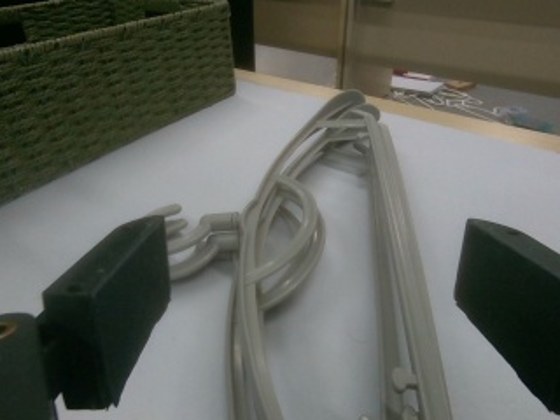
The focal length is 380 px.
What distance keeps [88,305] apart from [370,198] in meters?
0.293

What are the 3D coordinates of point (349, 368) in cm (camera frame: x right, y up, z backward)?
(3.8, -8.6, -20.6)

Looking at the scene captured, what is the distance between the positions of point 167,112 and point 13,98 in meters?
0.167

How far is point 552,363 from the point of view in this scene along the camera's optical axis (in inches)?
2.83

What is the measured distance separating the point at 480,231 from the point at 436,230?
8.66 inches

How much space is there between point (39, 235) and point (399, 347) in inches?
11.16

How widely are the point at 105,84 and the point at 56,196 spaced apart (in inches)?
4.90

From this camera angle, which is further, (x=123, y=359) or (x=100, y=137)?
(x=100, y=137)

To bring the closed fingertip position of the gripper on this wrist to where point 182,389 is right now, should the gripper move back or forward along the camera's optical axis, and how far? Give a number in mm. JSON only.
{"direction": "forward", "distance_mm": 87}

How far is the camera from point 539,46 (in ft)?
4.377

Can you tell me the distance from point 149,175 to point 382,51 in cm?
147.6

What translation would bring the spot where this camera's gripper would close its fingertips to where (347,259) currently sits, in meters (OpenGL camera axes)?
(0.040, -0.029, -0.161)

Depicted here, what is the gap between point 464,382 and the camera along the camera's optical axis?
197 mm

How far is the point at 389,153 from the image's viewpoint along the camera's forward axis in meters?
0.307

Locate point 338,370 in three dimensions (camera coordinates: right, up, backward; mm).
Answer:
(32, -87, -206)

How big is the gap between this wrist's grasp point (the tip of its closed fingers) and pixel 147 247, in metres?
0.047

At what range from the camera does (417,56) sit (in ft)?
5.019

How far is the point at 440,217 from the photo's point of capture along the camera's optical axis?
30.9cm

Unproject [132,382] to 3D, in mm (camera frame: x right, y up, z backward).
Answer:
(-79, -93, -203)

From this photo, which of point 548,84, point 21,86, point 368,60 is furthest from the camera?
point 368,60

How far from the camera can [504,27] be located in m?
1.346

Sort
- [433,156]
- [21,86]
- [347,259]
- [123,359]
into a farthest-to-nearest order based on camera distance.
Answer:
[433,156], [21,86], [347,259], [123,359]

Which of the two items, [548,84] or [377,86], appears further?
[377,86]

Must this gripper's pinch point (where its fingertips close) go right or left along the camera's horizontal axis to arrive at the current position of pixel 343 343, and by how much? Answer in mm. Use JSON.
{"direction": "right", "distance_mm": 29}

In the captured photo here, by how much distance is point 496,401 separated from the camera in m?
0.188

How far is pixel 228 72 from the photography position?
1.716ft

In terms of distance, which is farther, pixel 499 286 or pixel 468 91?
pixel 468 91
